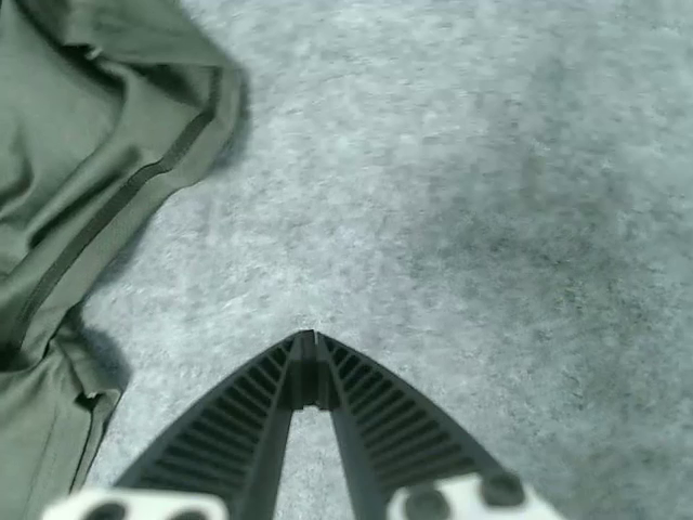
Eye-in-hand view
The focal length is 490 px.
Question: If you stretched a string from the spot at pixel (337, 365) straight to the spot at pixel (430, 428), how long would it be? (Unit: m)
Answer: approximately 0.033 m

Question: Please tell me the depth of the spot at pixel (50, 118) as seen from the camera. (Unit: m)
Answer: approximately 0.203 m

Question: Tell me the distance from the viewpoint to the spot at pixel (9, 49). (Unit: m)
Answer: approximately 0.195 m

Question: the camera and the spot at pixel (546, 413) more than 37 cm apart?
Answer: no

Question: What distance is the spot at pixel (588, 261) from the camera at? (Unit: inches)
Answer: approximately 8.5 in

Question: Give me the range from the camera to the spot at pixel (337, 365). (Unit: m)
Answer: approximately 0.119 m

